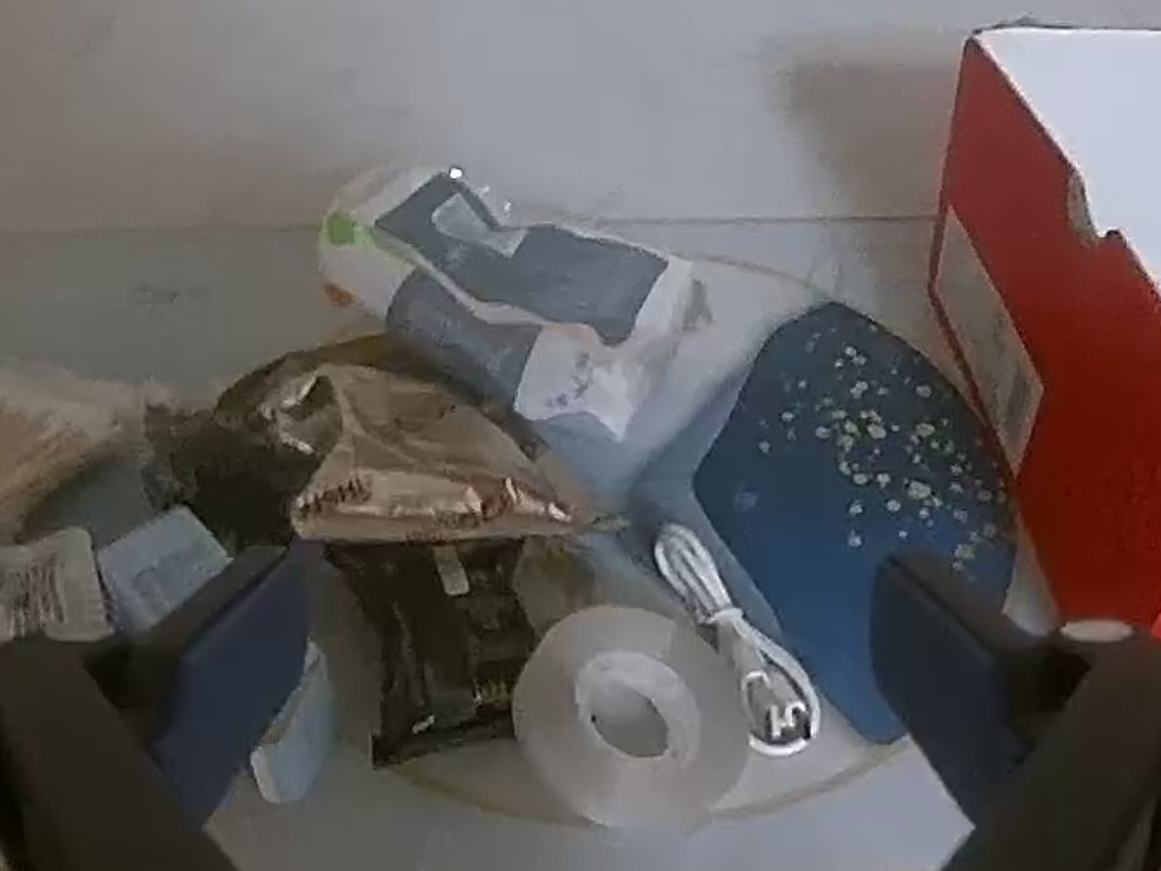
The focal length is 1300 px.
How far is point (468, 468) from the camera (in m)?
0.348
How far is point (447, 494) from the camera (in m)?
0.338
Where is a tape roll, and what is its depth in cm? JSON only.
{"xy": [626, 703], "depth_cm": 30.9}
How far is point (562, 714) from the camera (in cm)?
29.9
